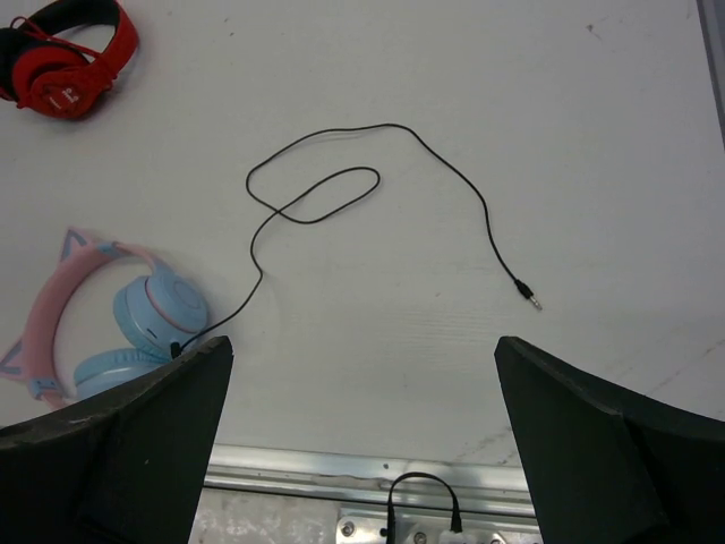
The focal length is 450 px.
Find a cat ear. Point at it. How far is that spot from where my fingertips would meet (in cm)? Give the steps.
Where the fingertips would meet: pixel (362, 345), depth ≈ 14.9 cm
Cat ear: pixel (11, 363), depth ≈ 48.0 cm
Forward = object depth - fingertip depth = 48.0 - 14.9 = 33.1 cm
Right of the fingertips ≈ -38.6 cm
Down from the fingertips ≈ 7.3 cm
Total distance = sqrt(forward^2 + right^2 + down^2) = sqrt(33.1^2 + (-38.6)^2 + 7.3^2) = 51.4 cm
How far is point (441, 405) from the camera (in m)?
0.39
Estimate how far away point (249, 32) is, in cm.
55.4
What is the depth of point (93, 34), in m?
0.60
